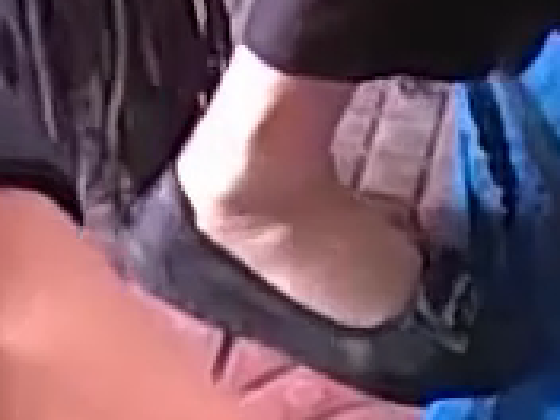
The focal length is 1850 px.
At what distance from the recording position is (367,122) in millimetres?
1169

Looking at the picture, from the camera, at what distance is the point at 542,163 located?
1177 millimetres

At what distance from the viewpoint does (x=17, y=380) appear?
21.6cm

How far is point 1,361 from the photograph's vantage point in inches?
8.59

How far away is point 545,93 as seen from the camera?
1201mm
